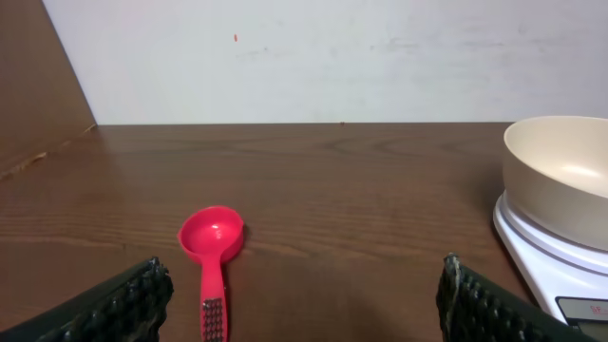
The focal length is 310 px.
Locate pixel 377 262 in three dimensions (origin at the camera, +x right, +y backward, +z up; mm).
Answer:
(71, -309, -91)

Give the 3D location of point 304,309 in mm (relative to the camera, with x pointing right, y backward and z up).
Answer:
(-2, -269, -120)

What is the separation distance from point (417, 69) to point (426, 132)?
0.112 m

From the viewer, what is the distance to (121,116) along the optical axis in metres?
0.655

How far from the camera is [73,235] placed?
0.369m

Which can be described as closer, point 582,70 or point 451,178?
point 451,178

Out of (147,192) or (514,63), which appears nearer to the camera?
(147,192)

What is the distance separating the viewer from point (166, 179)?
47.0cm

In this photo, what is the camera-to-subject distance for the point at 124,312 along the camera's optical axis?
0.248 feet

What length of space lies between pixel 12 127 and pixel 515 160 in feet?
2.364

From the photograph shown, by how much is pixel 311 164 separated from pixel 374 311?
0.844 feet

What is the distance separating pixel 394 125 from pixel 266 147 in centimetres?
24.6

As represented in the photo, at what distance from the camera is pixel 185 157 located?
52.5 centimetres

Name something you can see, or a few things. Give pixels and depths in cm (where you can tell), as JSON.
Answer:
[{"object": "bowl", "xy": [560, 176]}, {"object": "scoop", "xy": [211, 237], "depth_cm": 34.1}]

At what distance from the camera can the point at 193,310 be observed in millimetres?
274

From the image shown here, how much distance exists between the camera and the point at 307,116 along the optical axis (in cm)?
61.2

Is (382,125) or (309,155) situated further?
(382,125)

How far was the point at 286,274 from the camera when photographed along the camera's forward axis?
303 mm
